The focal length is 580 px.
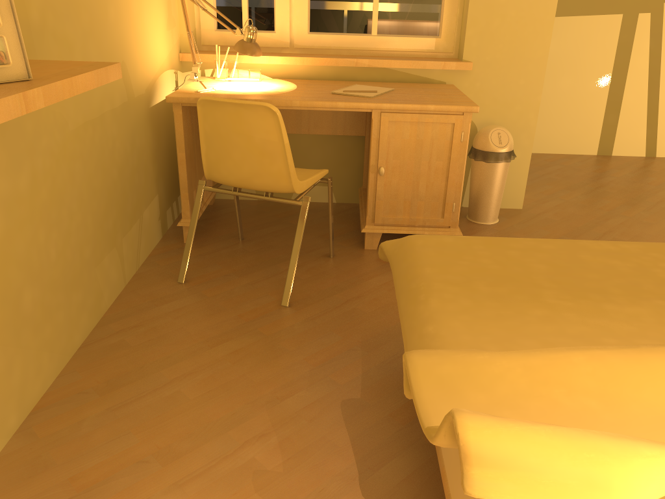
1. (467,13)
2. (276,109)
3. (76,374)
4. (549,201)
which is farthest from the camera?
(549,201)

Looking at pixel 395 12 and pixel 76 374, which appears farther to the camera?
pixel 395 12

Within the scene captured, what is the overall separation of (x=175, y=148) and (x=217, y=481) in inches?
81.3

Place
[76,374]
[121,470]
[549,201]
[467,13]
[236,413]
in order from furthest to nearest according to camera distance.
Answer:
[549,201] > [467,13] > [76,374] > [236,413] > [121,470]

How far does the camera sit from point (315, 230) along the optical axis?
3.07m

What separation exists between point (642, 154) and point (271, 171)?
375 cm

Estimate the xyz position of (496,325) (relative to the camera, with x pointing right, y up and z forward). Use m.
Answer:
(0.40, -0.19, 1.41)

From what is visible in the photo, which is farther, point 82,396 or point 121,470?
point 82,396

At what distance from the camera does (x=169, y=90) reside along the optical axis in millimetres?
2963

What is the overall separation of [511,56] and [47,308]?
2.60 meters

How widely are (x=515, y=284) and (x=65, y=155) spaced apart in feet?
4.79

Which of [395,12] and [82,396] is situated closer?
[82,396]

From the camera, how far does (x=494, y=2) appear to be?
3.02 meters

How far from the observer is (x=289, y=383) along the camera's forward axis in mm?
1865

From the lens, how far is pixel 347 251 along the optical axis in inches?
112

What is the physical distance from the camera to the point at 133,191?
98.3 inches

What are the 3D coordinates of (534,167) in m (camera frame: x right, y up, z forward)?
(1.52, 0.61, 4.33)

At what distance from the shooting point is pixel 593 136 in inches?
185

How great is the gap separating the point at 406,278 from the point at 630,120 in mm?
3817

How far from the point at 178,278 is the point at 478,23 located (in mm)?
2045

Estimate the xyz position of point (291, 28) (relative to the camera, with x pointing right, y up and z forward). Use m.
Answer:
(-0.23, 1.24, 3.23)

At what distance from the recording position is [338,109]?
2592 millimetres

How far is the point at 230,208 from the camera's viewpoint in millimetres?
3340
